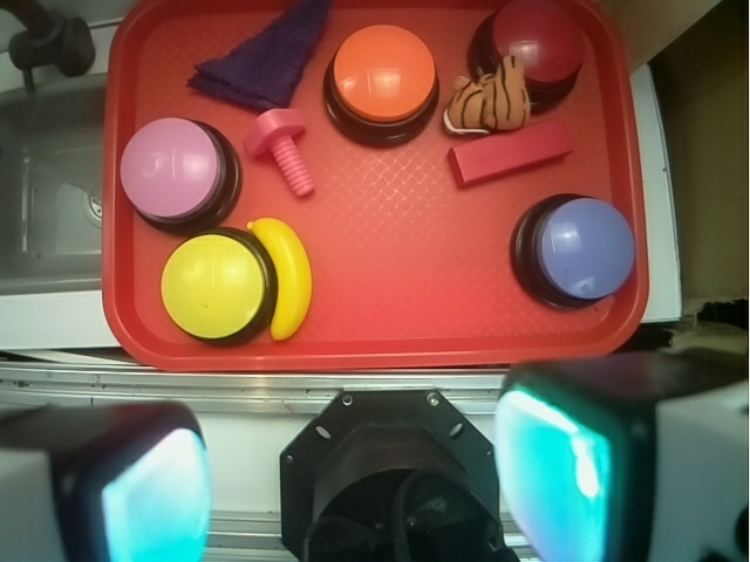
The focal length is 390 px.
Along the camera's viewing axis, the red tray at x=399, y=305 is 289 mm out.
The real-world width of the orange button at x=381, y=76 is close to 70 mm.
Seen from the camera, the small bright pink toy bolt at x=284, y=145 lies at a depth of 271 mm.
